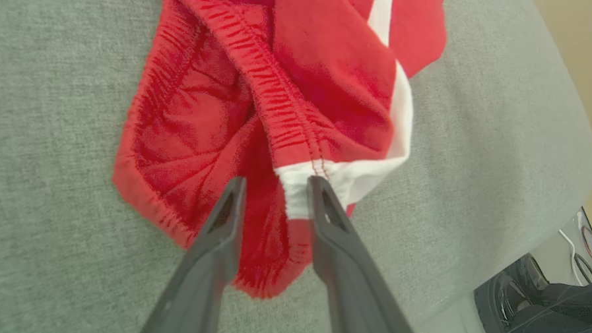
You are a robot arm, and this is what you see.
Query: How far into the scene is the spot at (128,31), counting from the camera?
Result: 13 cm
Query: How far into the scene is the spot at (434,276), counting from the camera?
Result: 21 cm
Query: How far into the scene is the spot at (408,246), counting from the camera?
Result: 20 cm
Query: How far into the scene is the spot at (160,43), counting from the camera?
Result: 13 cm
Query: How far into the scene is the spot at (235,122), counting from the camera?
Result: 15 cm
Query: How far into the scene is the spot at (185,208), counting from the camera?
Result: 13 cm
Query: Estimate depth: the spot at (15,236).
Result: 10 cm
